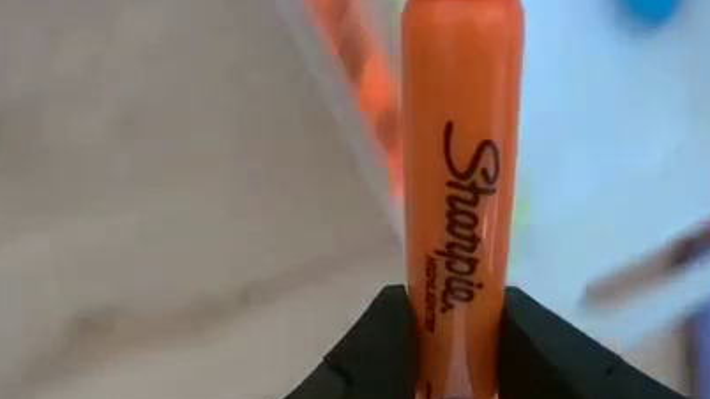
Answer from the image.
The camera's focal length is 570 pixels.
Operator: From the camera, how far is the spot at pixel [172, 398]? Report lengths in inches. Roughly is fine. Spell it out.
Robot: nine inches
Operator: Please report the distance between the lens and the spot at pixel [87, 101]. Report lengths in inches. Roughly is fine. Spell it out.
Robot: eight inches
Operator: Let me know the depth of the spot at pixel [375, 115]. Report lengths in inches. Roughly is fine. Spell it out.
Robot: eight inches
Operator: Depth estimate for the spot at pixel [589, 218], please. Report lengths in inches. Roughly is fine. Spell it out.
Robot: nine inches
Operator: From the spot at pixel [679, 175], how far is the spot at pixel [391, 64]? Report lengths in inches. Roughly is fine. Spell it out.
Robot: five inches
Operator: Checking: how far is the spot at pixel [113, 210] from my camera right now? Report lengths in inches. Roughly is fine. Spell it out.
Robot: nine inches
